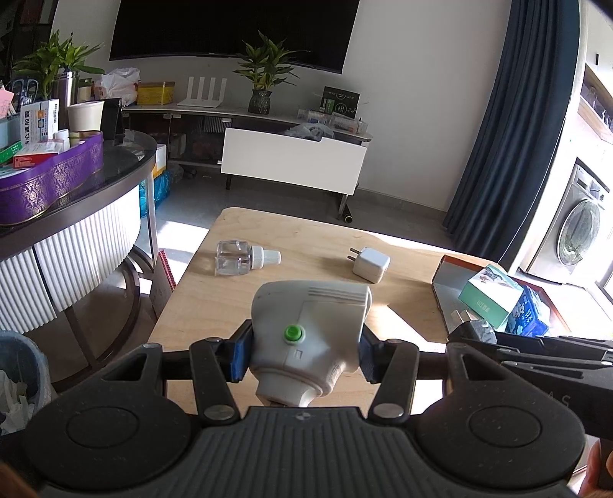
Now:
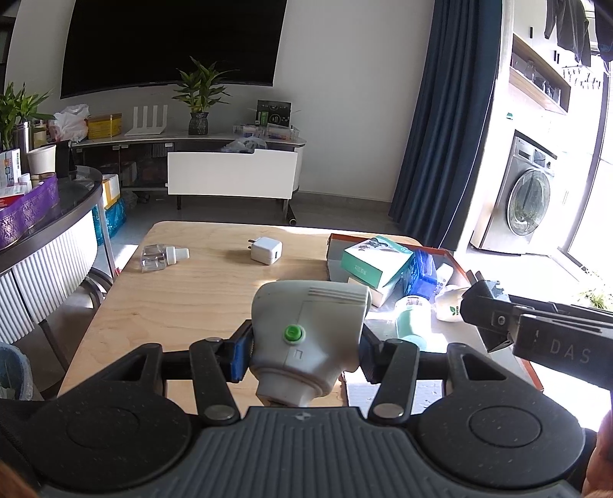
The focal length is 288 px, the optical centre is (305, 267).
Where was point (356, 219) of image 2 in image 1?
[410, 224]
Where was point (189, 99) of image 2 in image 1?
[252, 75]
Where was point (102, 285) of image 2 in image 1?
[139, 265]
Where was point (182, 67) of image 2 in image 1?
[248, 40]
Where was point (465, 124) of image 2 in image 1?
[534, 144]
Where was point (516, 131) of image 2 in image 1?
[577, 159]
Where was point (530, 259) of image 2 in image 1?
[569, 289]
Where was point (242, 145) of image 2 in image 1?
[308, 131]
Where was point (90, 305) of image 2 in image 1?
[123, 285]
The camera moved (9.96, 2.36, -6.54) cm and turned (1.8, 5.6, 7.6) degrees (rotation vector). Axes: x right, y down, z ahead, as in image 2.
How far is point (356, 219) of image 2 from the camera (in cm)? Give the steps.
In image 1: (410, 224)
Lens distortion: too large to triangulate
Estimated depth ≈ 148.3 cm
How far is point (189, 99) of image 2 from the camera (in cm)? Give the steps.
In image 1: (252, 75)
Lens distortion: too large to triangulate
Estimated depth ≈ 101.8 cm
